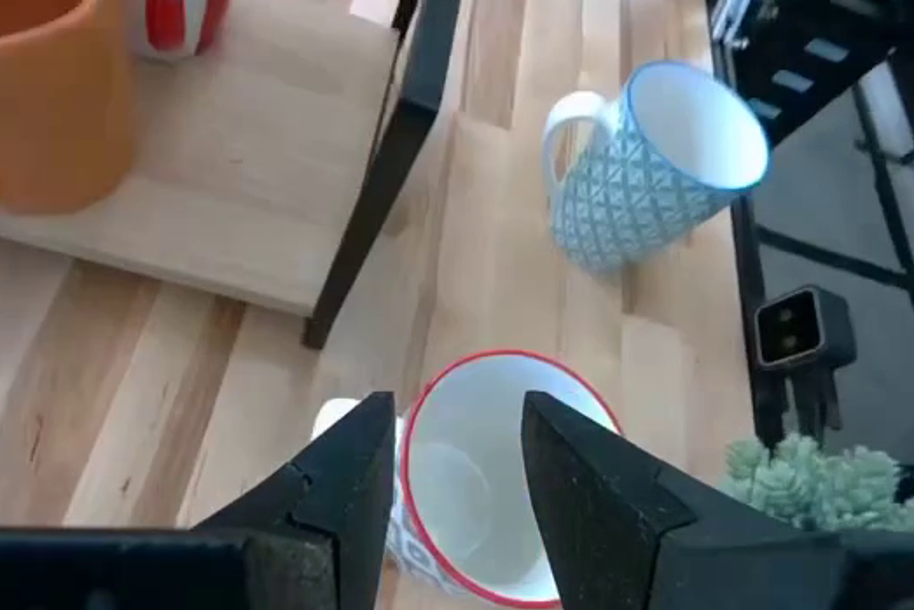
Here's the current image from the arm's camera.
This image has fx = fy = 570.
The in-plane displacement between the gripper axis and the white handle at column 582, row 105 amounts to eight centimetres to the right and six centimetres up.
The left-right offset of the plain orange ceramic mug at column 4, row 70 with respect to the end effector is fourteen centimetres to the left.
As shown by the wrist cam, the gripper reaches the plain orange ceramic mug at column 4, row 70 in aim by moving up.
